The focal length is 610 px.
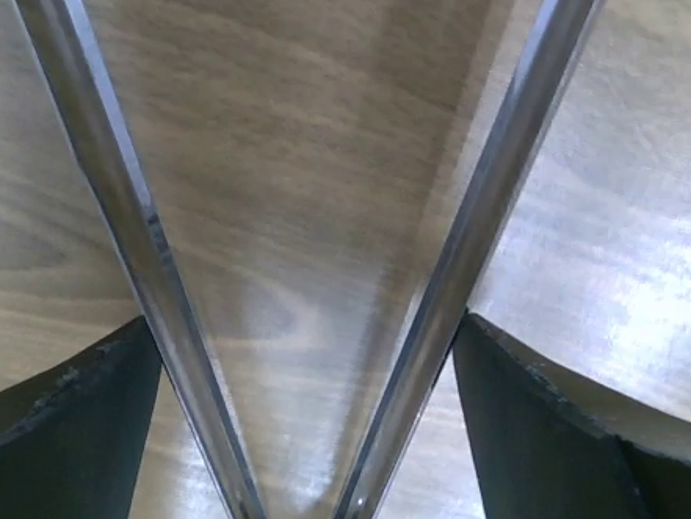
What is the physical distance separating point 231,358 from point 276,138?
2.35 inches

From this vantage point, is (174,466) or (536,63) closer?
(536,63)

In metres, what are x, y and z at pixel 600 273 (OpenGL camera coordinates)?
(0.060, -0.003, -0.148)

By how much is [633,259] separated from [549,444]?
0.234 ft

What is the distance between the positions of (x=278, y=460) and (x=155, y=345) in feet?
0.179

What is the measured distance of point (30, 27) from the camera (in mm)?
115

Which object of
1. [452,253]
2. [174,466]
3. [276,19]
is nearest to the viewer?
[276,19]

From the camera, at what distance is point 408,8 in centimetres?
11.8

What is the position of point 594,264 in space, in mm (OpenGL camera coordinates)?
(58, -1, -147)

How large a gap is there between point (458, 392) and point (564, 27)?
9.3 cm

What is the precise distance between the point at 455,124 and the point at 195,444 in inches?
4.39

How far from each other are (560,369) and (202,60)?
89 millimetres

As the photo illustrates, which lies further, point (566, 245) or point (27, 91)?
point (566, 245)

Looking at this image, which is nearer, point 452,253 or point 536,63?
point 536,63

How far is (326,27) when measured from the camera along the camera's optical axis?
11.9 cm

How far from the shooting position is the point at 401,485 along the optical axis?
0.595 ft

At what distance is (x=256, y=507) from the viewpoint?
0.183 metres

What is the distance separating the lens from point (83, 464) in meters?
0.100

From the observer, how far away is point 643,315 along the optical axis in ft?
0.508

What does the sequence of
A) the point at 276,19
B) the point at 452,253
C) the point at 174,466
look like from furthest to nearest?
the point at 174,466 → the point at 452,253 → the point at 276,19

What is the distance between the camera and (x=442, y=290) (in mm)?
146

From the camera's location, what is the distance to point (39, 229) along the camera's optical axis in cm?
13.7

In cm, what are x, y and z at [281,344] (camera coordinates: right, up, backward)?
(-1.6, -2.1, -15.5)
